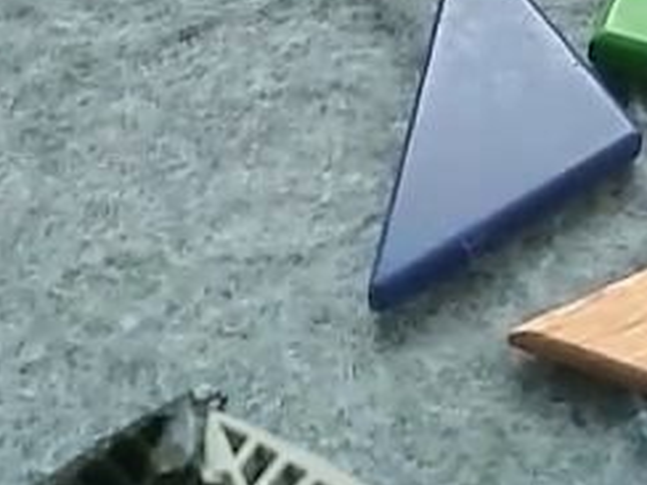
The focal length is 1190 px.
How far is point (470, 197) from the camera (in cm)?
17.2
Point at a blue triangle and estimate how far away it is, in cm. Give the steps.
Pixel: (518, 125)
Opposite edges: (411, 114), (622, 167)
Apparent size = sqrt((622 - 411)^2 + (167 - 114)^2) = 218 px
True size ≈ 3.1 cm
Distance = focal length * true size / apparent size = 1190 * 3.1 / 218 = 16.9 cm
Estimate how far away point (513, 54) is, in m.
0.179
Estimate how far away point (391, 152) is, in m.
0.187
